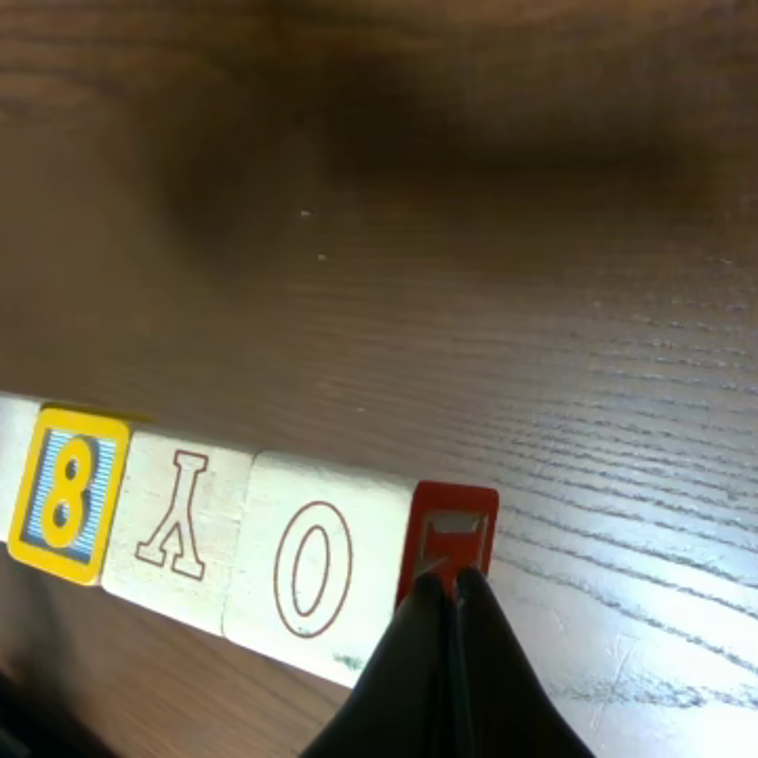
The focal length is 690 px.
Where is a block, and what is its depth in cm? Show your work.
Location: (186, 481)
Endpoints: (160, 612), (195, 439)
Span in the image = sqrt((195 - 160)^2 + (612 - 439)^2) = 177 px
Physical span: about 3.1 cm
Depth = focal length * physical span / span in the image = 690 * 3.1 / 177 = 12.1 cm
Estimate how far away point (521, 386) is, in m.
0.215
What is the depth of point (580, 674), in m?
0.221
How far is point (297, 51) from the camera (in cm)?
24.3
